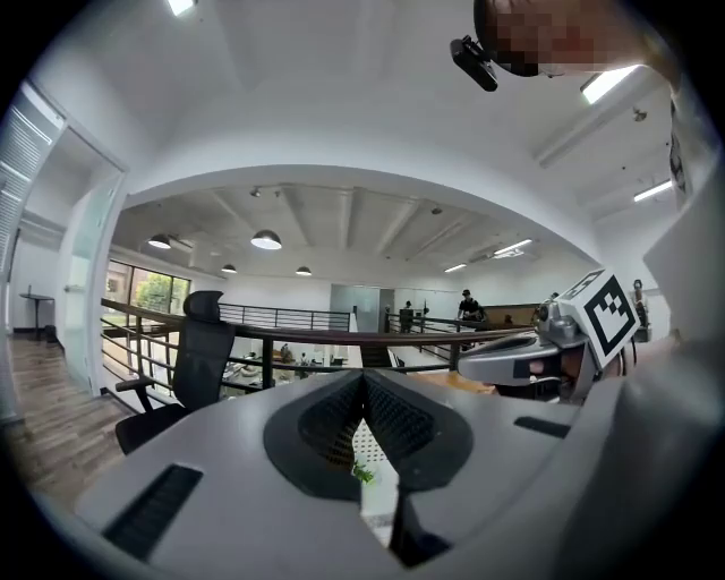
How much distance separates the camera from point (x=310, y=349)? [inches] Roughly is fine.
270 in

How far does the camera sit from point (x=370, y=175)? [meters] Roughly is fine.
1.15 m

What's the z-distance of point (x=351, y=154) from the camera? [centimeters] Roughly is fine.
112 cm

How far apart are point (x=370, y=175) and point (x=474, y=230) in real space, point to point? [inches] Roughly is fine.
172 in

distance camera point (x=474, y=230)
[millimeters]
4127 mm

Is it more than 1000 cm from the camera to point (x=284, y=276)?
no

